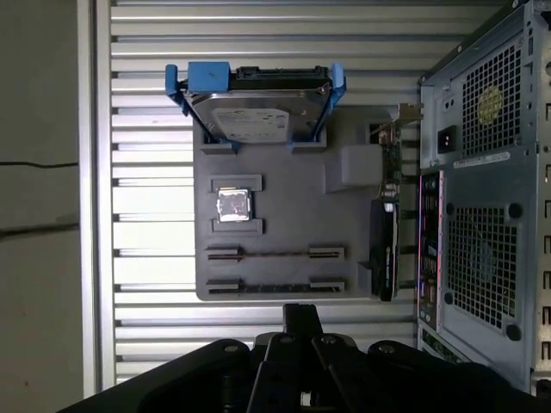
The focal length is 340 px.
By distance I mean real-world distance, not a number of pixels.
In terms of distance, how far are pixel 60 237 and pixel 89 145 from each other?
932 mm

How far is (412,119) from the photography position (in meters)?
0.255

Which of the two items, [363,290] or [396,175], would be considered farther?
[363,290]

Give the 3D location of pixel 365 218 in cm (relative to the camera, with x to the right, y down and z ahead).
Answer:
(9.8, 0.9, 37.1)

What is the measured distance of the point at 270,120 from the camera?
279mm

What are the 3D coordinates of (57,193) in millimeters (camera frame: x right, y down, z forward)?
(-731, -57, 1127)

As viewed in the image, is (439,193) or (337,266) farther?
(337,266)

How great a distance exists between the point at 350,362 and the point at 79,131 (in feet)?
1.273

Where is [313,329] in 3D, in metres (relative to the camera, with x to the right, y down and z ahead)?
(0.015, 0.047, 0.134)

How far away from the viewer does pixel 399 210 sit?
0.980ft

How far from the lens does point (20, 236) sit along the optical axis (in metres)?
1.133

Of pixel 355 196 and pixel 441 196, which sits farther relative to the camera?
pixel 355 196

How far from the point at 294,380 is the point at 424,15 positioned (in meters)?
0.420

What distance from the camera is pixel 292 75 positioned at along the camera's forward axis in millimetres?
222

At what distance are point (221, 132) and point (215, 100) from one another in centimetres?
8.3

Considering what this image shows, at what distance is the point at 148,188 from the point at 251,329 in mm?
195

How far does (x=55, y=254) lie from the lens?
3.728 ft

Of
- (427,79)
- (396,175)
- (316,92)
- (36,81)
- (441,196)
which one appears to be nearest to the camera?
(316,92)

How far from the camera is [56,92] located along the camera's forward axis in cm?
112.9

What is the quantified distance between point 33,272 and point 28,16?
2.837 ft

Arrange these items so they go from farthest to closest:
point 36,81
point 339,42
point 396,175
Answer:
point 36,81 → point 339,42 → point 396,175

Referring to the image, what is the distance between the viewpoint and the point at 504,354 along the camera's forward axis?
0.234 meters

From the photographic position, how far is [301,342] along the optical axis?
0.391 ft
